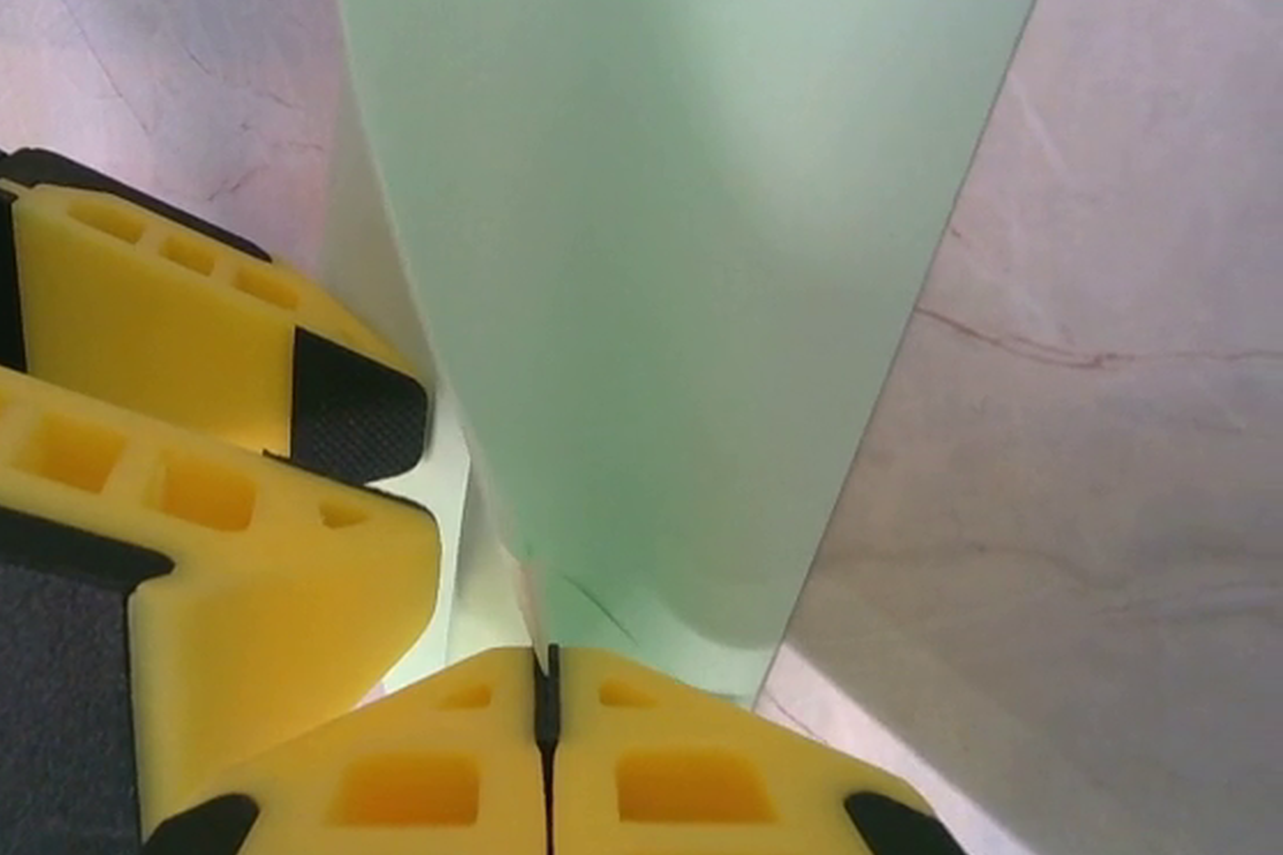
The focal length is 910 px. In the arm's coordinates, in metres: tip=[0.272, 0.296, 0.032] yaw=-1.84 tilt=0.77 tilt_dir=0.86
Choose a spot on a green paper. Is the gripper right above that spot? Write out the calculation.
Green paper: at (680, 47)
Where the gripper would land: (674, 620)
Offset right in the picture ≈ 0.001 m
Offset up in the picture ≈ 0.067 m
Picture right, in the arm's axes = (cos(yaw), sin(yaw)) = (cos(-1.84), sin(-1.84)) = (-0.266, -0.964)
Picture up, in the arm's axes = (-sin(yaw), cos(yaw)) = (0.964, -0.266)
Move = offset right · picture right + offset up · picture up = 0.001 · (-0.266, -0.964) + 0.067 · (0.964, -0.266) = (0.064, -0.019) m
New position = tip + move = (0.272, 0.296) + (0.064, -0.019) = (0.336, 0.277) m
Distance to move = √(0.064² + (-0.019)²) = 0.067 m
Lined up (within 0.02 m)? 0.067 ≥ 0.02, so no
